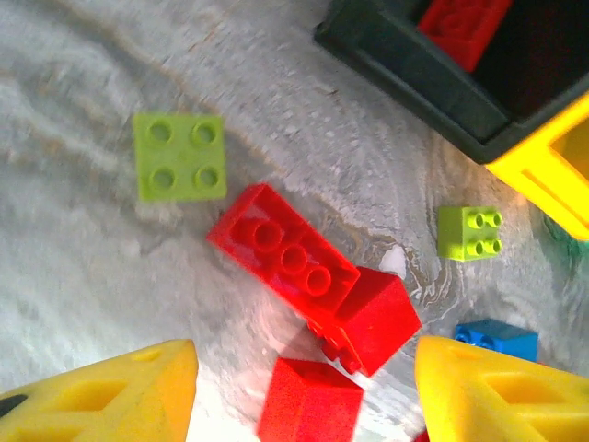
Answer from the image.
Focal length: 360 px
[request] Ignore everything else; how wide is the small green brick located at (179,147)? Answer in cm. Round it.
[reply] 3 cm
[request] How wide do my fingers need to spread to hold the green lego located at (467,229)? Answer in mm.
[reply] 35 mm
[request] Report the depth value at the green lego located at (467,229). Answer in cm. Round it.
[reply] 21 cm
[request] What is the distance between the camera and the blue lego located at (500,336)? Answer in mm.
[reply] 218 mm
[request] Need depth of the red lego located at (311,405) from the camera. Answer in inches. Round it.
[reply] 6 in
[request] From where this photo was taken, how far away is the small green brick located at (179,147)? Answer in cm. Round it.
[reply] 13 cm
